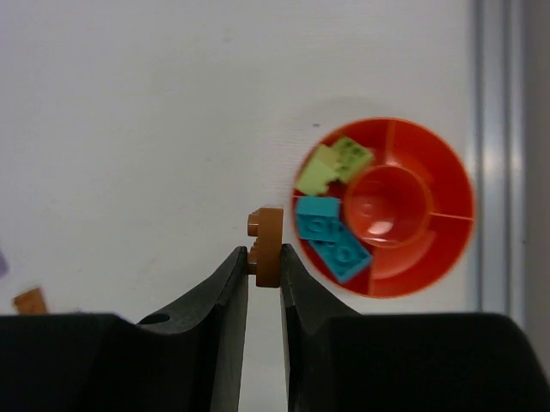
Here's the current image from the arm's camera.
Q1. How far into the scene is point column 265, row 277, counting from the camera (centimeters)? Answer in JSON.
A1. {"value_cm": 13.6}

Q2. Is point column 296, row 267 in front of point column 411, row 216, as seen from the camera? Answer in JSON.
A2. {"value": true}

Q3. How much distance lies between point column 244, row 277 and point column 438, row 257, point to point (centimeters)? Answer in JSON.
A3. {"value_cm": 23.3}

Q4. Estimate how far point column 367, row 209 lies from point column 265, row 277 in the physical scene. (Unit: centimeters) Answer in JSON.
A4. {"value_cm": 23.5}

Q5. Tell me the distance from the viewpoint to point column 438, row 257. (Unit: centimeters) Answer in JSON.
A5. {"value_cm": 29.6}

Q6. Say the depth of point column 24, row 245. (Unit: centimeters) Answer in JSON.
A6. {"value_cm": 41.0}

